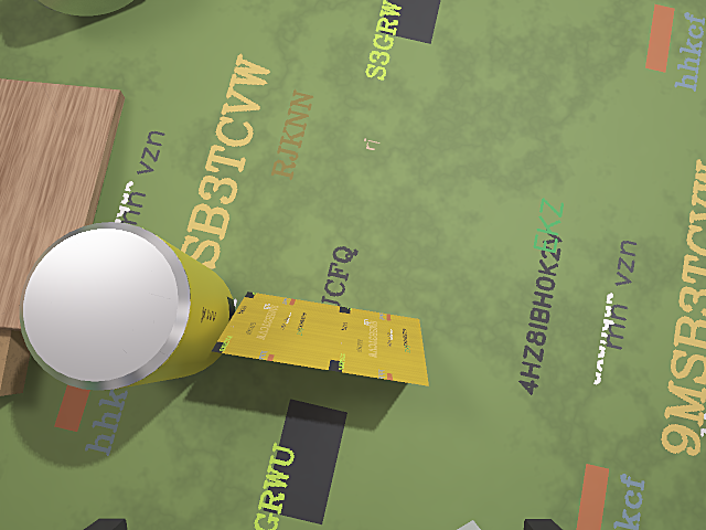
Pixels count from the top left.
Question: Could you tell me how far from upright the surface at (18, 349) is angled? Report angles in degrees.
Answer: 0

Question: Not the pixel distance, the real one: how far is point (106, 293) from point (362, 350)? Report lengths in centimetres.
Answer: 13

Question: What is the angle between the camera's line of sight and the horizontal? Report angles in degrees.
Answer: 81

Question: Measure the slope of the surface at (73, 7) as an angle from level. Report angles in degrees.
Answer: 90

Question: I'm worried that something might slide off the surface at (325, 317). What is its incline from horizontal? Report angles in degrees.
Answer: 60

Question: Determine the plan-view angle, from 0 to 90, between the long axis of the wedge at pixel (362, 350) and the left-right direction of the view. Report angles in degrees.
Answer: 9

